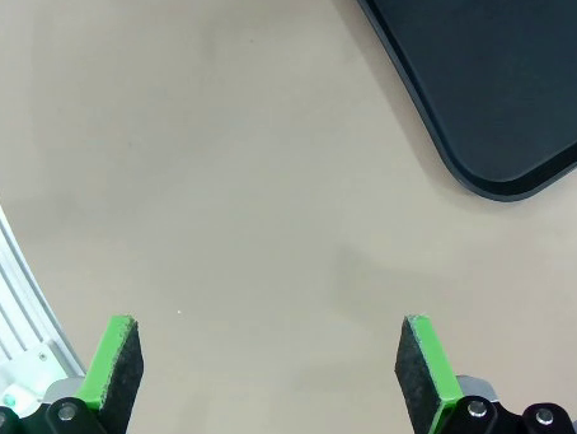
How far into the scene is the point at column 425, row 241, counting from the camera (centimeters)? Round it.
33 centimeters
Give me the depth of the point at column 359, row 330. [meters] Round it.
0.34 meters
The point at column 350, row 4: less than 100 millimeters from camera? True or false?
false
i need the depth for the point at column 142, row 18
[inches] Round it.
12 inches
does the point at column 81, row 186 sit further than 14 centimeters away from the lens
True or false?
true
